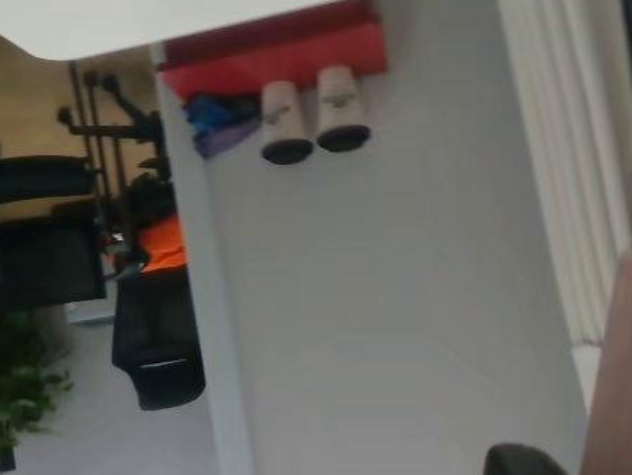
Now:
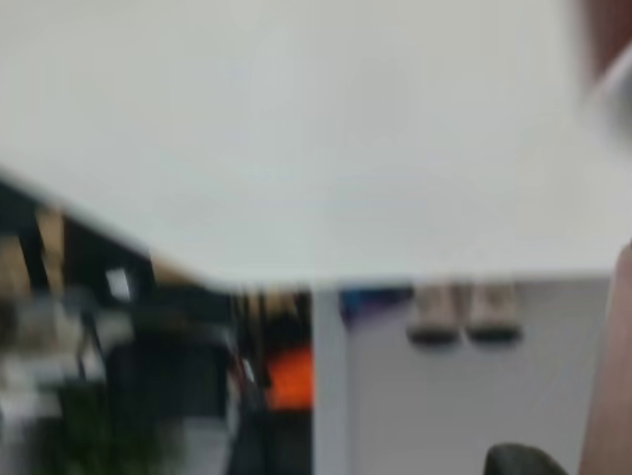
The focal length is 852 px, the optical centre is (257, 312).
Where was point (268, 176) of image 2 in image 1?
out of view
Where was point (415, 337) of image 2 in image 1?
[269, 154]
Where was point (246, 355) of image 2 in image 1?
[114, 229]
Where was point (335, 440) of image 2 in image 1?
[210, 271]
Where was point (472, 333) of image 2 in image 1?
[323, 140]
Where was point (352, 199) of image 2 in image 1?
out of view
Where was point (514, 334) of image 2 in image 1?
[363, 135]
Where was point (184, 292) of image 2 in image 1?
[37, 167]
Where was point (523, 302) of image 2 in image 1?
[367, 104]
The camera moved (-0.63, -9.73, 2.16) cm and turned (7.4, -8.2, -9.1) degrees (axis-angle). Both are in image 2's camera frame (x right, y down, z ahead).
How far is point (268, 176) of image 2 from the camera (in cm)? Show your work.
In image 1: out of view, so can't triangulate
Depth by eye ≈ 37.8 cm
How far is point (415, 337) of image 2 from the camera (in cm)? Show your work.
In image 1: (269, 154)
Lens distortion: small
With the camera's turn undone = (269, 154) rotated by (-7.4, 8.2, 9.1) degrees = (407, 278)
Disparity in y = 278 - 337 = -59 px
Pixels from centre = 278 - 312 = -34 px
Depth = (focal length · move down - pixels from centre · move ahead) / disparity = (852 · (-9.73) - (-34) · 2.16) / (-59) = (-8289.96 - (-73.44)) / (-59) = -8216.52 / (-59) = 139.3 cm
